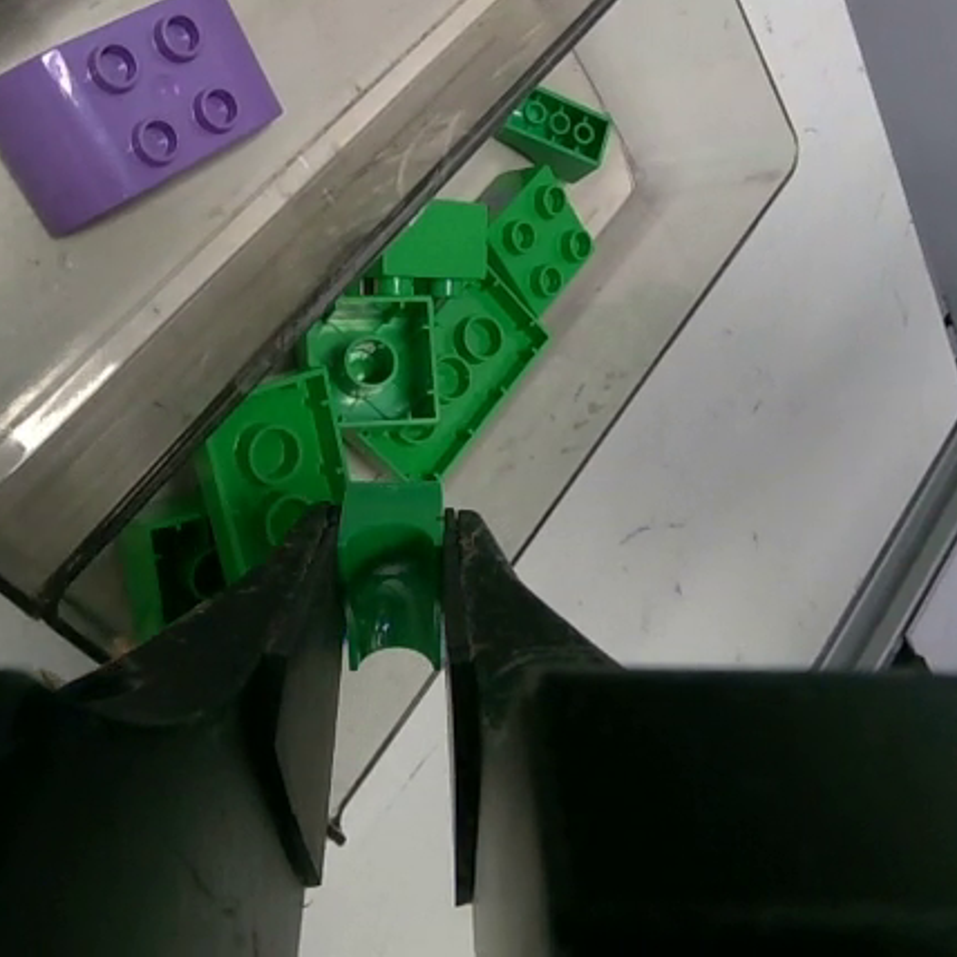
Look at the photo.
Between the green lego at 396,604 and the purple lego at 135,95, the one that lies farther from the camera is the purple lego.
Along its longest axis, the purple lego at 135,95 measures 5.8 cm.
The distance of the green lego at 396,604 from the purple lego at 135,95 is about 11.9 cm.
